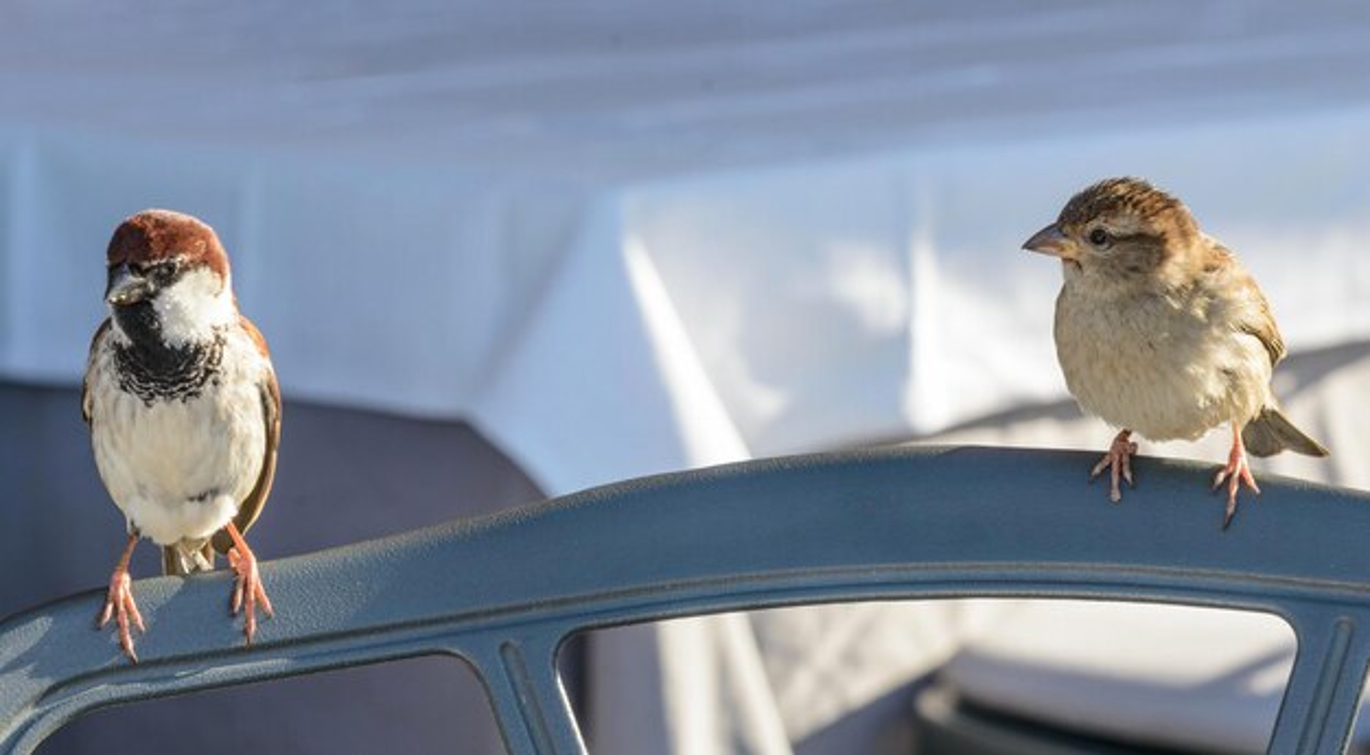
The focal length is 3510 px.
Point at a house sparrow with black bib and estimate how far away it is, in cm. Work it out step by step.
Pixel: (182, 408)
Endpoints: (165, 211), (248, 640)
Apparent size = √((248 − 165)² + (640 − 211)²) = 437 px
Real size ≈ 11.5 cm
Distance from the camera = focal length × real size ÷ apparent size = 3510 × 11.5 ÷ 437 = 92.4 cm
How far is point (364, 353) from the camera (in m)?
1.25
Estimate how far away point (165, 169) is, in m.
1.28
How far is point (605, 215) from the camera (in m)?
1.18
